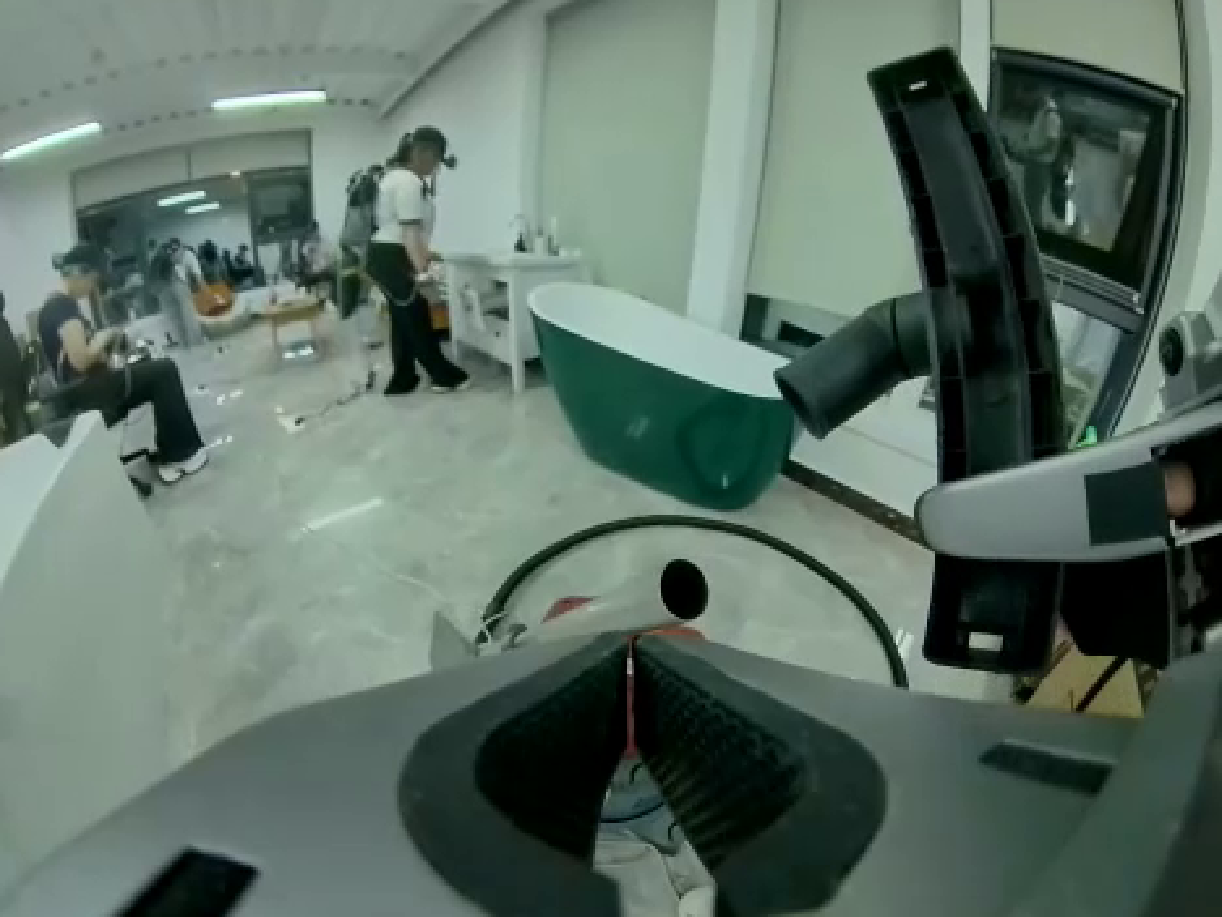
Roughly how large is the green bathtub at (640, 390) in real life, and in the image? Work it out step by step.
Physical span ≈ 102.3 cm
Endpoints: (540, 348), (788, 453)
Span in pixels = √((788 - 540)² + (453 - 348)²) = 269 px
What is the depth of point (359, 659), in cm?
80.9
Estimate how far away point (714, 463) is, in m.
1.38
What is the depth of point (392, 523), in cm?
125.0
